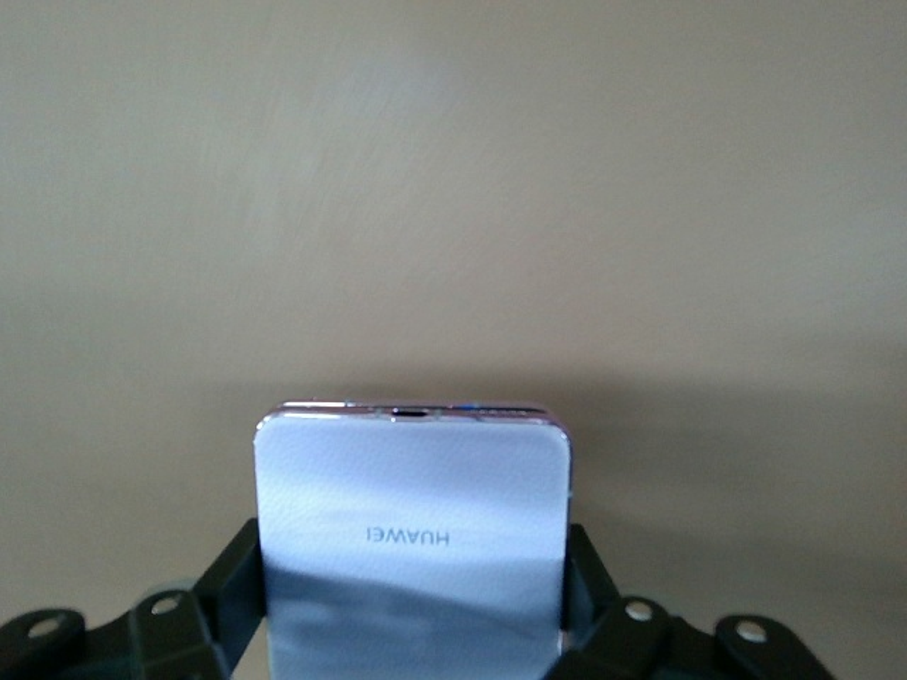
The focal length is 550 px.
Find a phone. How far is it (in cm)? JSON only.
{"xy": [414, 520], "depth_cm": 12.9}
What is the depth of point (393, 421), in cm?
12.7
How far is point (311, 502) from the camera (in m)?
0.130
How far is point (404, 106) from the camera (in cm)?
17.9
